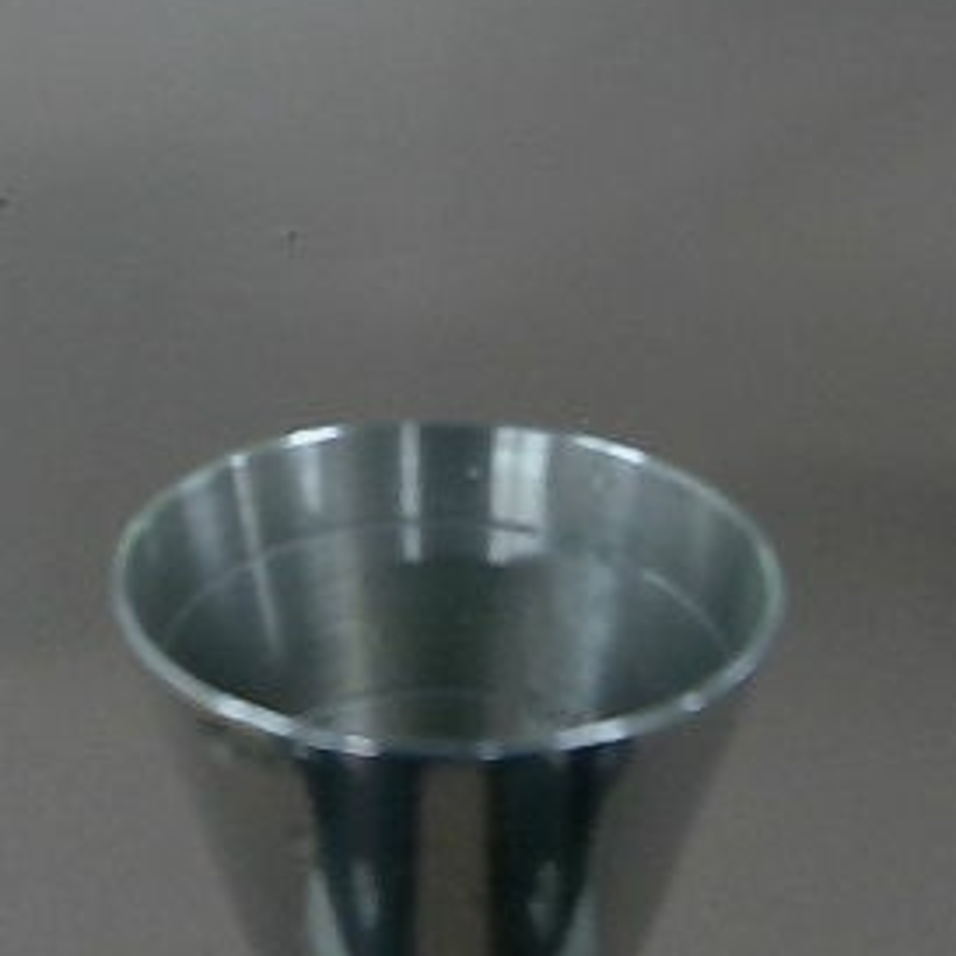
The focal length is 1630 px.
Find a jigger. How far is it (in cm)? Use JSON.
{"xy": [453, 653], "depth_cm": 14.3}
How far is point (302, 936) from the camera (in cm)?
11.3
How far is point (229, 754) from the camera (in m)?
0.108
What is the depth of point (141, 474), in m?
0.422
